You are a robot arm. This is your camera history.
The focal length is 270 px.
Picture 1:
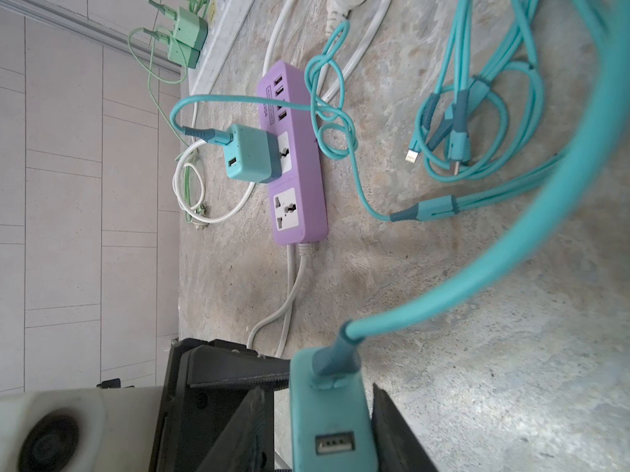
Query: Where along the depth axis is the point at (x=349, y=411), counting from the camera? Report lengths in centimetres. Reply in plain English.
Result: The camera sees the point at (x=349, y=411) at a depth of 8.0cm.
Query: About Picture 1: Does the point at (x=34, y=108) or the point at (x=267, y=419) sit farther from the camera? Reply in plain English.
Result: Between the point at (x=34, y=108) and the point at (x=267, y=419), the more distant from the lens is the point at (x=34, y=108).
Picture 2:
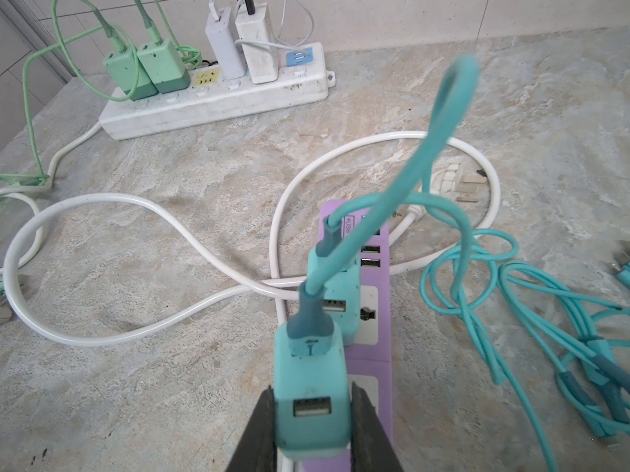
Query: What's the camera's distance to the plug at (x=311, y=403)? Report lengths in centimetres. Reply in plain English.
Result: The distance between the lens and the plug at (x=311, y=403) is 8.0cm.
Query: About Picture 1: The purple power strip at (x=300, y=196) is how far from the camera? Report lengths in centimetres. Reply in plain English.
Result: The photo places the purple power strip at (x=300, y=196) at a depth of 24.6cm.
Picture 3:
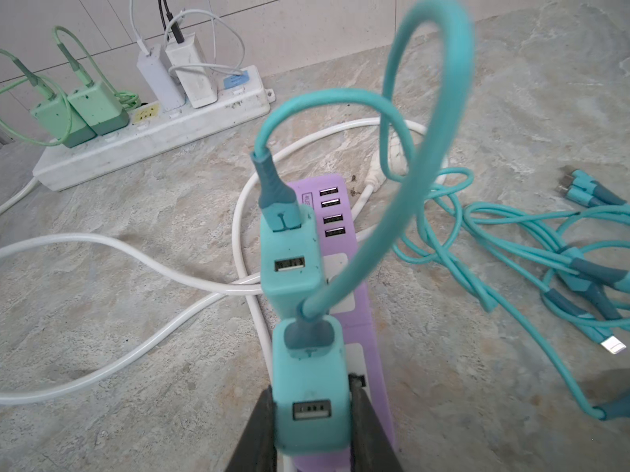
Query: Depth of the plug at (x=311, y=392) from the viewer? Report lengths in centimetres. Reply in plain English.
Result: The range from the camera to the plug at (x=311, y=392) is 8.2cm.
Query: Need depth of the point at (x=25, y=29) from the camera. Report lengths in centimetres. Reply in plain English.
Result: The point at (x=25, y=29) appears at a camera distance of 41.3cm.
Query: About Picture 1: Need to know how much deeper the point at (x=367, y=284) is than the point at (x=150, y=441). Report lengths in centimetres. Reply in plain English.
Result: The depth gap between the point at (x=150, y=441) and the farther point at (x=367, y=284) is 9.1cm.
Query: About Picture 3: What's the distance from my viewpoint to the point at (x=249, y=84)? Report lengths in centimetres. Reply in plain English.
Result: The point at (x=249, y=84) sits 34.7cm from the camera.
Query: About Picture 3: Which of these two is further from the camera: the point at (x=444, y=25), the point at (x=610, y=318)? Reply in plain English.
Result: In terms of distance to the camera, between the point at (x=444, y=25) and the point at (x=610, y=318) the larger belongs to the point at (x=610, y=318).
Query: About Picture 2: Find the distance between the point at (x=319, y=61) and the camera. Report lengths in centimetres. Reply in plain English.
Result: In camera coordinates, the point at (x=319, y=61) has a depth of 33.9cm.
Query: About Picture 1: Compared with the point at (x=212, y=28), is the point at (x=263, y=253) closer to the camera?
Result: yes
